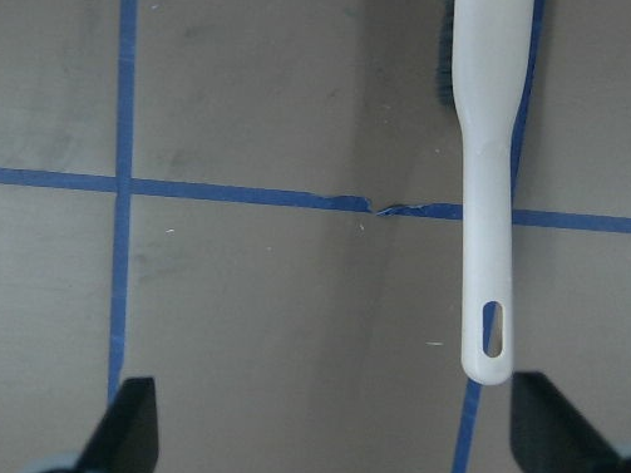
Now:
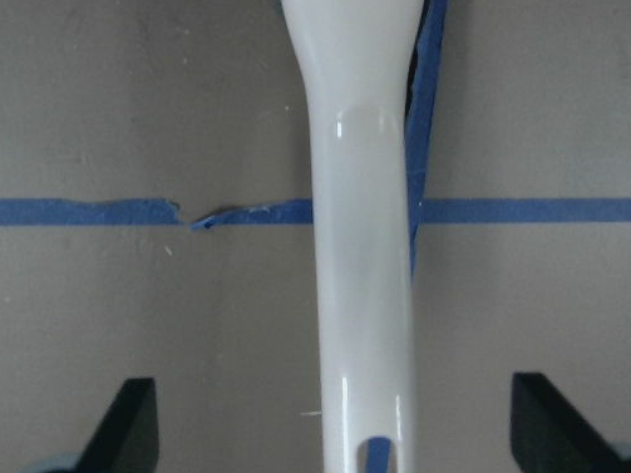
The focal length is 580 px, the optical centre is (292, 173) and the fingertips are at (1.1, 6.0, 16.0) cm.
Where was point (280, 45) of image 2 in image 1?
[437, 117]
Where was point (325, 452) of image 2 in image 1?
[465, 313]
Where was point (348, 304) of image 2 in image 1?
[482, 236]
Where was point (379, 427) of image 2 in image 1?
[494, 296]
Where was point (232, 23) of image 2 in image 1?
[412, 104]
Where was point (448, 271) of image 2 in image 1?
[525, 256]
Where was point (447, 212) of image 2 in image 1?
[526, 218]
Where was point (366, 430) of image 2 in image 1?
[488, 297]
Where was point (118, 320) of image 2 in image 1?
[327, 268]
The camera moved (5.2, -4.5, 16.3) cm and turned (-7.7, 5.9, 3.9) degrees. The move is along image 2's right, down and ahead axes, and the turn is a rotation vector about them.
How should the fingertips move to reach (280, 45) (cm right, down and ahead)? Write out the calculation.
Same point in image 1: (437, 117)
Lens distortion: small
With the camera's turn undone = (437, 117) rotated by (7.7, -5.9, -3.9) degrees = (371, 31)
Disparity in x = 371 - 280 = 91 px
Pixels from centre = 371 - 292 = 79 px
Depth = (focal length * move right - pixels from centre * move ahead) / disparity = (580 * 5.2 - 79 * 16.3) / 91 = (3016 - 1287.7) / 91 = 1728.3 / 91 = 19.0 cm
Right of the camera = (x - centre x) * depth / focal length = (280 - 292) * 19.0 / 580 = -0.4 cm
Down from the camera = (y - centre y) * depth / focal length = (45 - 173) * 19.0 / 580 = -4.2 cm
Offset = (right, down, depth) - fingertips = (-0.4, -4.2, 19.0) - (1.1, 6.0, 16.0) = (-1.5, -10.2, 3.0) cm
Between the fingers? no
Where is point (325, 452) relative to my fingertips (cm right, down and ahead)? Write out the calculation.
Same point in image 1: (465, 313)
Lens distortion: small
With the camera's turn undone = (465, 313) rotated by (7.7, -5.9, -3.9) degrees = (405, 221)
Disparity in y = 221 - 452 = -231 px
Pixels from centre = 221 - 173 = 48 px
Depth = (focal length * move down - pixels from centre * move ahead) / disparity = (580 * (-4.5) - 48 * 16.3) / (-231) = (-2610 - 782.4) / (-231) = -3392.4 / (-231) = 14.7 cm
Right of the camera = (x - centre x) * depth / focal length = (325 - 292) * 14.7 / 580 = 0.8 cm
Down from the camera = (y - centre y) * depth / focal length = (452 - 173) * 14.7 / 580 = 7.1 cm
Offset = (right, down, depth) - fingertips = (0.8, 7.1, 14.7) - (1.1, 6.0, 16.0) = (-0.3, 1.1, -1.3) cm
Between the fingers? yes
